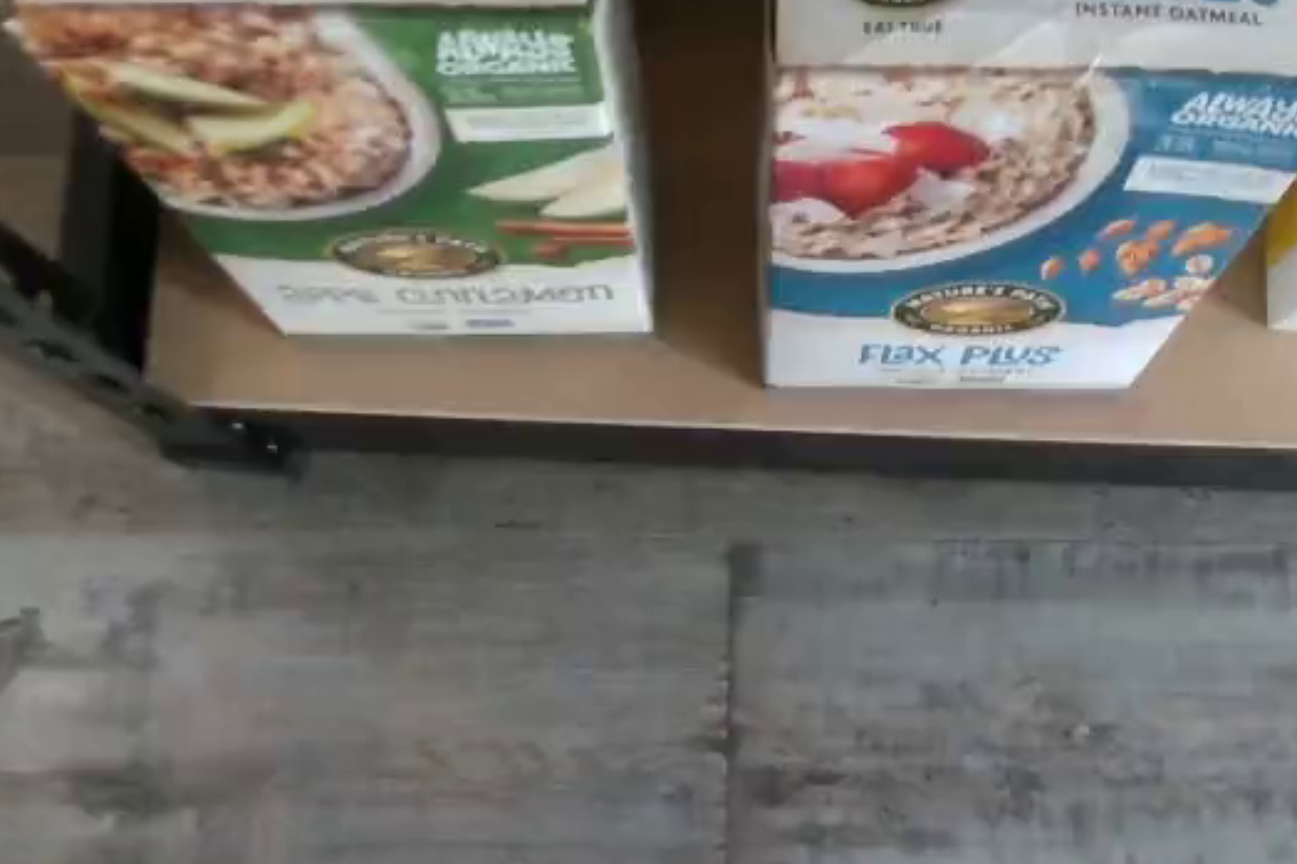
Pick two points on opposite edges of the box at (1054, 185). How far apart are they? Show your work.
Physical size ≈ 12.2 cm
Edges: (771, 185), (1288, 185)
Size in pixels = 1288 - 771 = 517 px
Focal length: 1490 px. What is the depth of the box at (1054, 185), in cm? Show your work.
Depth = focal length × physical size / size in pixels = 1490 × 12.2 / 517 = 35.2 cm
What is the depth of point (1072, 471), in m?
0.568
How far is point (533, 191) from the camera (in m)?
0.391
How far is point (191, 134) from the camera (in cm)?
35.9
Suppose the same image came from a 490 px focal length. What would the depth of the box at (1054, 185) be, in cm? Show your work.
Depth = focal length × physical size / size in pixels = 490 × 12.2 / 517 = 11.6 cm
